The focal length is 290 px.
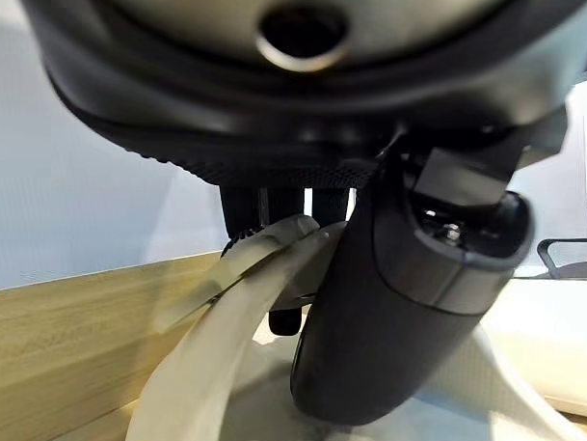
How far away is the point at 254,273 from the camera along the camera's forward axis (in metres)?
0.08

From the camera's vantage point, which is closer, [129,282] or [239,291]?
[239,291]

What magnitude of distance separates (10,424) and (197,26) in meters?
0.19

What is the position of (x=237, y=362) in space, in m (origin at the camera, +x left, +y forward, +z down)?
(0.014, 0.072, 0.035)

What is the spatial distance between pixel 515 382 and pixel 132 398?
0.19 meters

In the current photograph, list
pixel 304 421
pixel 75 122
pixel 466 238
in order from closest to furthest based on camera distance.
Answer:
pixel 466 238
pixel 304 421
pixel 75 122

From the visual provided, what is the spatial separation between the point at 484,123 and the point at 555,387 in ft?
0.35

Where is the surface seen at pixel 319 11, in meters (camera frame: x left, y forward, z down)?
(-0.004, 0.040, -0.028)

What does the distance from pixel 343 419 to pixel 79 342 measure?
145 mm

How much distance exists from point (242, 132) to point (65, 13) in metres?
0.03

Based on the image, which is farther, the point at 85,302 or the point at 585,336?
the point at 85,302

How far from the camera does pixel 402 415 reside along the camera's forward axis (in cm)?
10.3

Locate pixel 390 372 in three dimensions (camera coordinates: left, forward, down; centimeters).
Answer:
(-2.3, 6.6, 3.6)

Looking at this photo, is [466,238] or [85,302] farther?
[85,302]

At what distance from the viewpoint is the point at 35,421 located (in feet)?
0.45

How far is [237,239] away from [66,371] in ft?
0.43

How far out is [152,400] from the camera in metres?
0.07

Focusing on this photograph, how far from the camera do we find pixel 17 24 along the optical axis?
0.640 feet

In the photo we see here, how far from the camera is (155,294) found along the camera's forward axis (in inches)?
7.32

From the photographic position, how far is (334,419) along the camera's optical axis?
84 millimetres

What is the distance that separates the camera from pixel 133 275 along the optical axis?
18.0 cm

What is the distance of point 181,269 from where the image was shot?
0.660 ft

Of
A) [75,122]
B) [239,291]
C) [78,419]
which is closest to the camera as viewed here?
[239,291]
